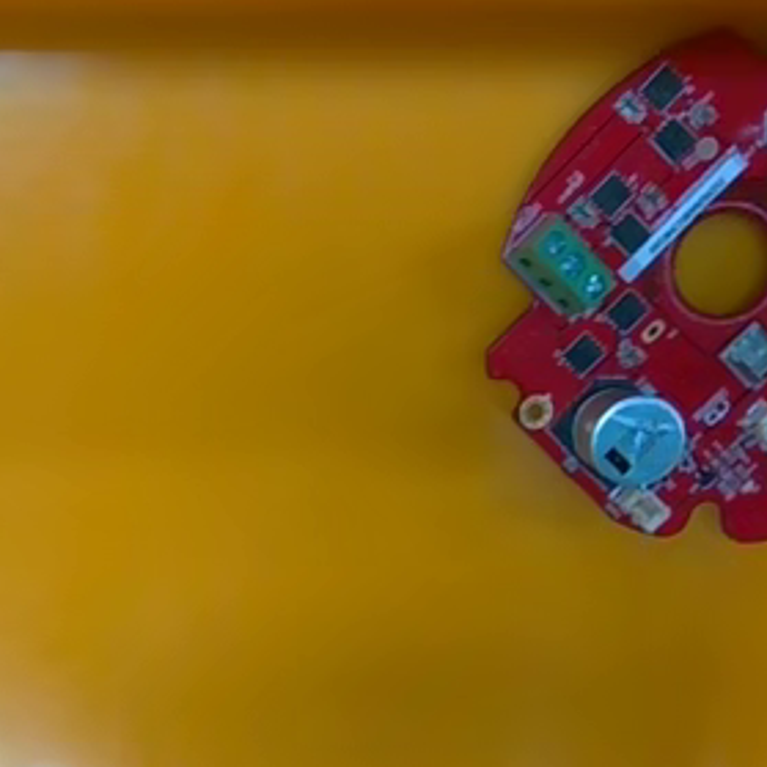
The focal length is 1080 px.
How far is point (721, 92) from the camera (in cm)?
18.6
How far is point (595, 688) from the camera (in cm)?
23.5
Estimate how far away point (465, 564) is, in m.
0.222
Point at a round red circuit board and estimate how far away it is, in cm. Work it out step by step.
Location: (721, 295)
Opposite edges: (699, 37), (699, 504)
Size in pixels = 504 − 37 = 467 px
Actual size ≈ 8.2 cm
Distance = focal length × actual size / size in pixels = 1080 × 8.2 / 467 = 19.0 cm
